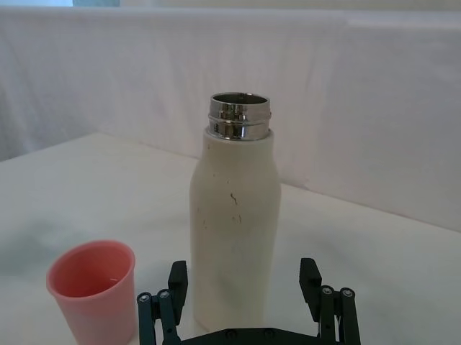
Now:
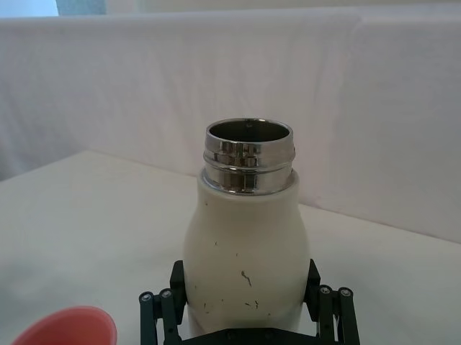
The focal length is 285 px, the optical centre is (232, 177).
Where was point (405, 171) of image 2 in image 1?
[381, 156]
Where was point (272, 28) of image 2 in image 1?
[270, 25]
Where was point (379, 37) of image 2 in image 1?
[361, 37]
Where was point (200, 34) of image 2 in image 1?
[206, 28]
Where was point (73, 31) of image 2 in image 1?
[89, 20]
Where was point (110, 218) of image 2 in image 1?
[119, 190]
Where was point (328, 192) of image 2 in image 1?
[315, 174]
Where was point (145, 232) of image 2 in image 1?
[150, 202]
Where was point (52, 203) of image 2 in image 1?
[66, 175]
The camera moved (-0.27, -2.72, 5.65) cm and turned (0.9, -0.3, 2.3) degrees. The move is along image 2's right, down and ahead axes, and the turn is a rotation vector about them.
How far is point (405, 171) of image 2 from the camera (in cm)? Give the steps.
In image 1: (381, 156)
Lens distortion: small
With the camera's turn undone = (381, 156) rotated by (-0.9, 0.3, -2.3) degrees = (382, 154)
Disparity in x = 382 - 405 = -23 px
Pixels from centre = 382 - 232 = 150 px
Depth = (focal length * move right - pixels from centre * move ahead) / disparity = (285 * (-0.27) - 150 * 5.65) / (-23) = (-76.95 - 847.5) / (-23) = -924.45 / (-23) = 40.2 cm
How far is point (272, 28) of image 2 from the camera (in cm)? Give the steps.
In image 1: (270, 25)
Lens distortion: small
With the camera's turn undone = (270, 25) rotated by (-0.9, 0.3, -2.3) degrees = (265, 29)
Disparity in x = 265 - 272 = -7 px, too small to triangulate
Depth ≈ 39.6 cm
